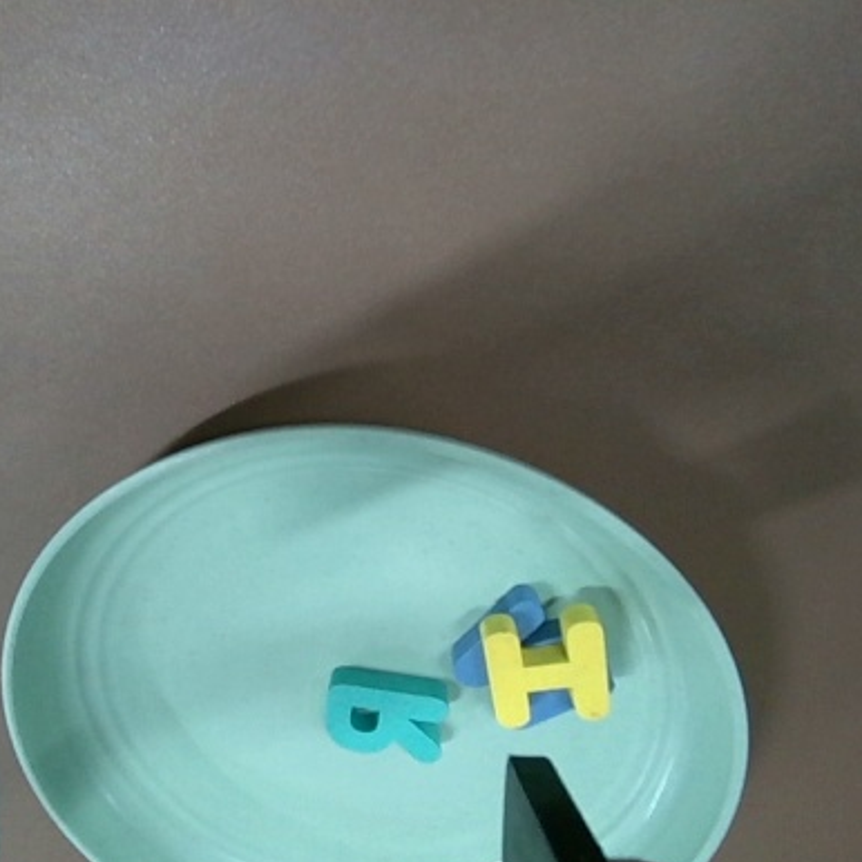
Which way, left or right, should the mint green plate @ (x=211, y=639) be dragged across the image to reach the blue letter @ (x=470, y=659)? Format: JSON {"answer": "right"}
Is the gripper located left or right of the teal letter @ (x=382, y=715) in the camera view? Format: JSON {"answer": "left"}
